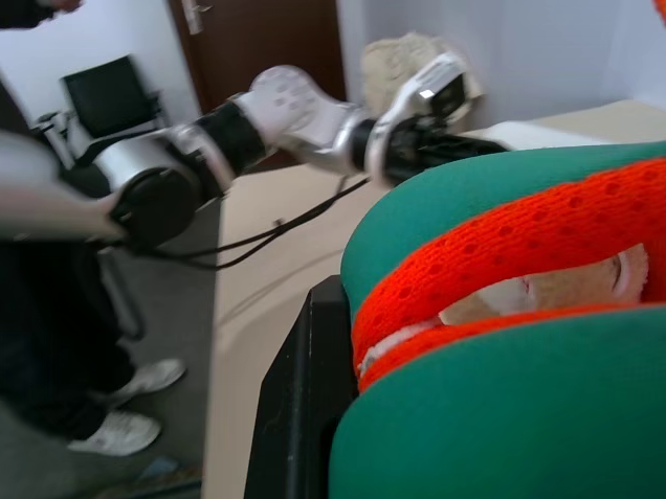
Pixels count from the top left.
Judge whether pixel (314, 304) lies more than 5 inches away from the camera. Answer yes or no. No
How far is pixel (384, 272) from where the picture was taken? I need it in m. Approximately 0.068 metres.
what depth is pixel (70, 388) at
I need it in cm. Depth: 83.5 centimetres.
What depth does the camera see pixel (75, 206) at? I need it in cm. About 25.7 centimetres.
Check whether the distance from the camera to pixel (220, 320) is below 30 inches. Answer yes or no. Yes
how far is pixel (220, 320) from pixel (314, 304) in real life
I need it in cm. About 33.5 centimetres apart.
